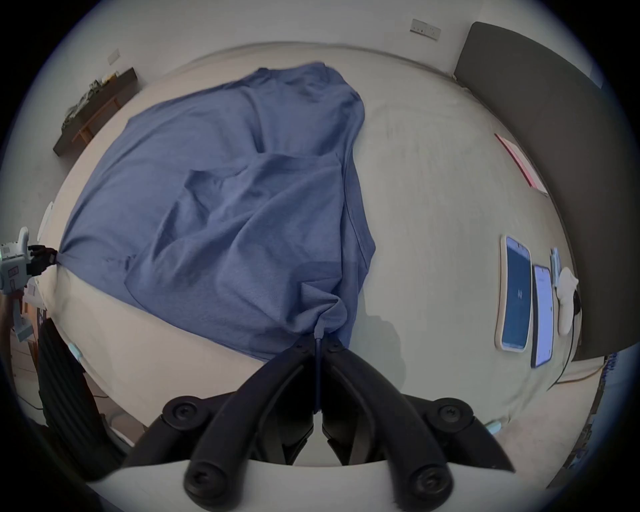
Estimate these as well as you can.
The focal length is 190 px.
Estimate how far from the lens the spot at (x=451, y=238) is. (Unit: cm) Roughly is fine. Return JSON. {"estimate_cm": 18}
Say whether the spot at (x=459, y=354) sits closer to the lens than the spot at (x=470, y=199) does. Return JSON. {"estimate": true}
what is distance of the spot at (x=334, y=135) to the camera
(Unit: cm) Roughly is fine. Return JSON. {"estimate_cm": 21}
From the camera, how far is the spot at (x=201, y=353) in cm? Roughly is fine. Return JSON. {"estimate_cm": 14}
Kindly provide the distance between the spot at (x=269, y=257) and the spot at (x=201, y=353). (Unit: cm) Roughly is fine. Return JSON. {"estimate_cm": 11}
